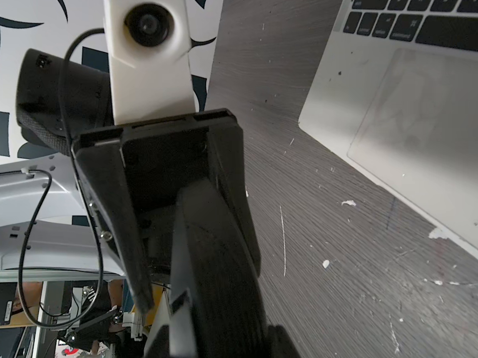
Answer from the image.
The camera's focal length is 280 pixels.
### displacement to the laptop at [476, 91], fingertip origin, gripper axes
The fingertips need to go 145 millimeters right, 58 millimeters up and 106 millimeters forward.

